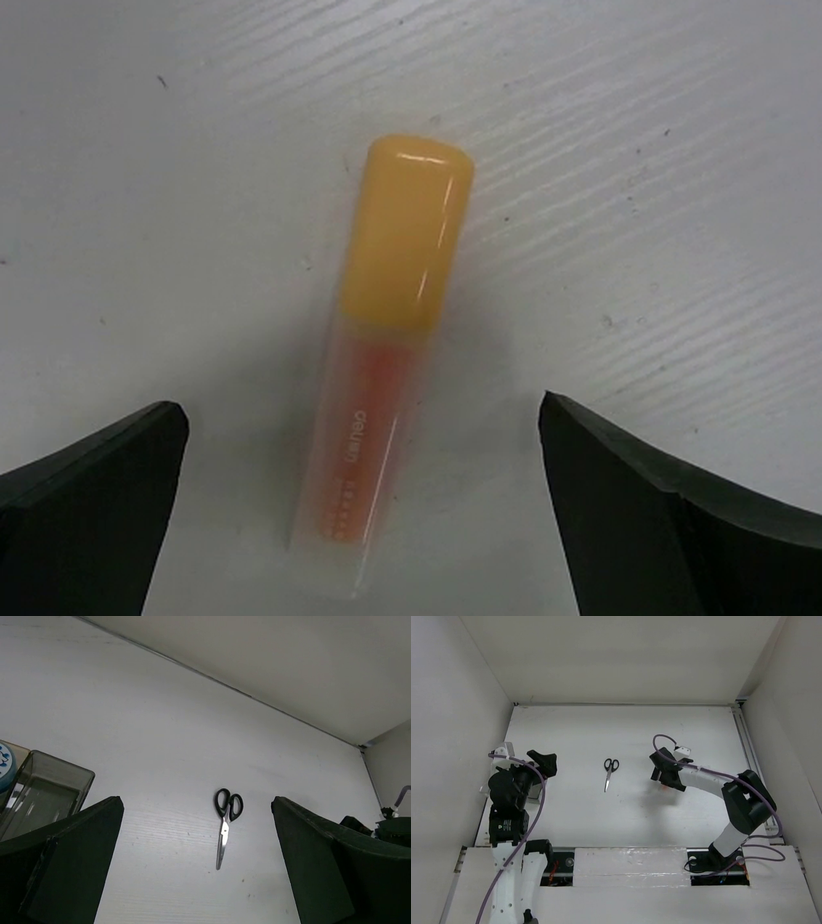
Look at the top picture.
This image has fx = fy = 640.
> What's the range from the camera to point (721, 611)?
70 mm
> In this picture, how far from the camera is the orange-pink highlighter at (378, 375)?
151 mm
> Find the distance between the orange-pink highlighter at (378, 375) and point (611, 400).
64 mm
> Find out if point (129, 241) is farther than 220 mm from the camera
No
